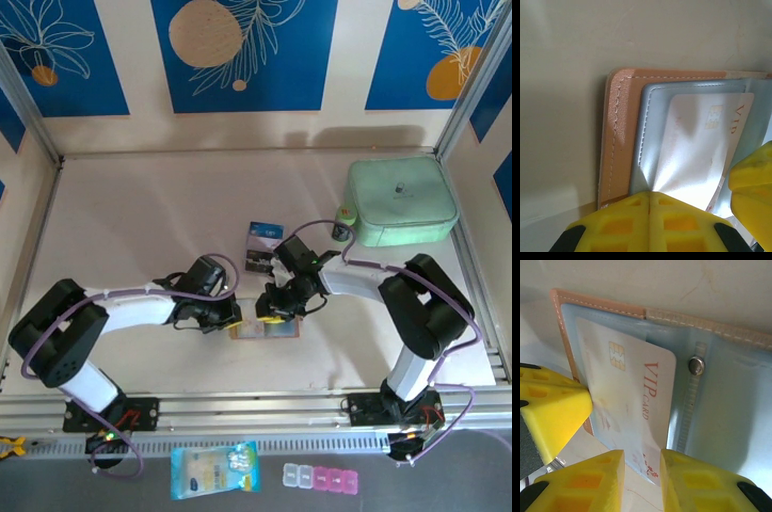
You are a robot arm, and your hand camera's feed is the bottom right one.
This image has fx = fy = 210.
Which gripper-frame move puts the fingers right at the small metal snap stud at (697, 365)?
0.7 inches to the right / 1.8 inches up / 0.1 inches back
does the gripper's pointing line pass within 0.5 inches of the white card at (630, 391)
no
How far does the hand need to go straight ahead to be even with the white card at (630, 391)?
0.6 inches
